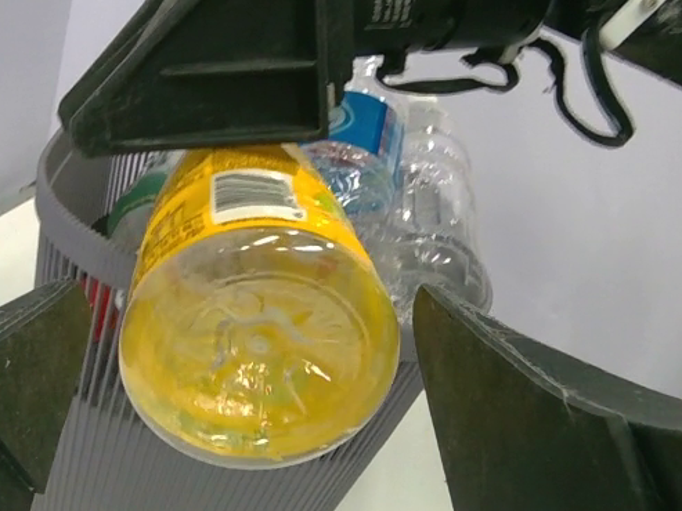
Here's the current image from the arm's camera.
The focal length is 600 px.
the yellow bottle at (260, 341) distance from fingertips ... 1.6 centimetres
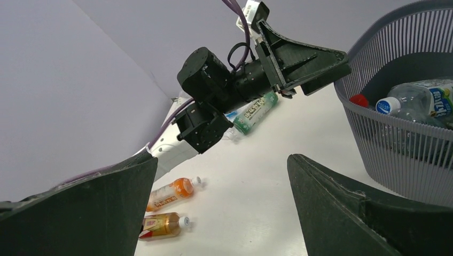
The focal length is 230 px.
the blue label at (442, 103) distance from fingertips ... 40.3 centimetres
